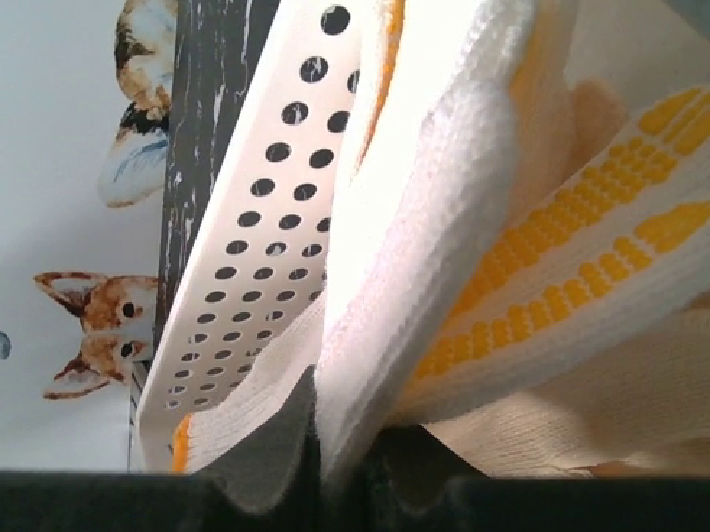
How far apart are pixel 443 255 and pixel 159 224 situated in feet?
1.836

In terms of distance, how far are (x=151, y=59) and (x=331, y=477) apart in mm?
539

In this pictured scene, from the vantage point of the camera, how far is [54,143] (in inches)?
20.33

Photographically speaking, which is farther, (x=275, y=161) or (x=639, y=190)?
(x=275, y=161)

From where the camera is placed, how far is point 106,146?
0.543m

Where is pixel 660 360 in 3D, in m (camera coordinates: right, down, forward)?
(0.062, 0.019, 0.114)

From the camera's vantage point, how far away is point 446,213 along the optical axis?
0.257 ft

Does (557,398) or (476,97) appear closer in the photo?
(476,97)

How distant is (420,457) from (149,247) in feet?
1.843

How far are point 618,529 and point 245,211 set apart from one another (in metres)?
0.178

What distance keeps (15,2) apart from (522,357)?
0.534m

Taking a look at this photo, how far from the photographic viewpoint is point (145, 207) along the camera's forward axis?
581 mm

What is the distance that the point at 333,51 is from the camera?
0.160 meters

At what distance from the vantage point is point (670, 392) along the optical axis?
0.378ft

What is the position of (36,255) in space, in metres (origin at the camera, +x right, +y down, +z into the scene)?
(-0.302, -0.010, 0.537)

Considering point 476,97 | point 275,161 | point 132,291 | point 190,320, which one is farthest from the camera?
point 132,291

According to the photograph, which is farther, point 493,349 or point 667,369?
point 667,369

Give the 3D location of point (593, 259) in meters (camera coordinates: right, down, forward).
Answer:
(0.040, -0.001, 0.095)

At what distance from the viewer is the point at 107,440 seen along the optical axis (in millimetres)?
640

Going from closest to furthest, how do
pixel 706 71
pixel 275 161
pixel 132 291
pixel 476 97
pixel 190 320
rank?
pixel 476 97
pixel 706 71
pixel 275 161
pixel 190 320
pixel 132 291

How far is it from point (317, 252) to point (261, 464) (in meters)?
0.151

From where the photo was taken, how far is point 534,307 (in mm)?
95

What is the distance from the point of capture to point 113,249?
0.576 m
